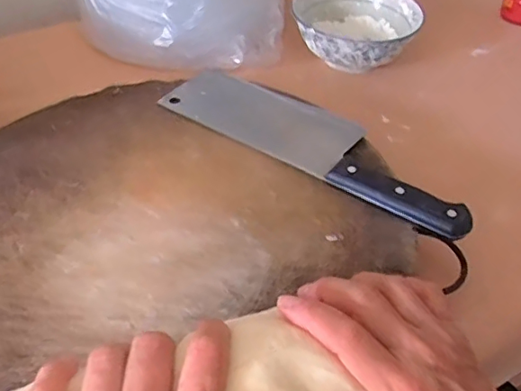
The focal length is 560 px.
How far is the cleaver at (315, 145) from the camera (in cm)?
47.7
